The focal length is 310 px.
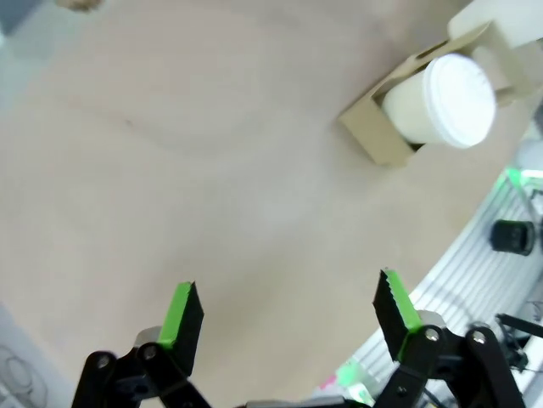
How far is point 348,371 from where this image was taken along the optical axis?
546 mm

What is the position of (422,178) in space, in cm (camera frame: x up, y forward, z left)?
(4.5, 41.6, -22.3)

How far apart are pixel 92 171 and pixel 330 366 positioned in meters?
0.413

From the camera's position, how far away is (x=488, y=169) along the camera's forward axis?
445 mm

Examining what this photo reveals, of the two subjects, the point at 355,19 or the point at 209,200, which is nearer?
the point at 209,200

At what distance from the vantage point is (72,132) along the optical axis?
33.1cm

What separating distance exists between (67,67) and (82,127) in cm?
9.8

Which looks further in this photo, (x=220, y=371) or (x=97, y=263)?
(x=220, y=371)

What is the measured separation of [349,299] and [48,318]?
41.8 centimetres

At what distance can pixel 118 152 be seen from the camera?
34.3 cm

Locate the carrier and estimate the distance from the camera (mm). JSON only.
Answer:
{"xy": [376, 133], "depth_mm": 345}

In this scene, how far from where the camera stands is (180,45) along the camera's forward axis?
35.4 centimetres

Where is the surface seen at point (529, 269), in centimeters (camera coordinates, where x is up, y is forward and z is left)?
(-18.0, 67.1, -76.6)

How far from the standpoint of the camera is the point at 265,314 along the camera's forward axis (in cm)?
37.7

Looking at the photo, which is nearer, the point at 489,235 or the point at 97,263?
the point at 97,263

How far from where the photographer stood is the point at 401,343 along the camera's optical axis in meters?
0.095

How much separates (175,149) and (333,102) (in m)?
0.213

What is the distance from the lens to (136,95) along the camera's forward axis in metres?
0.346
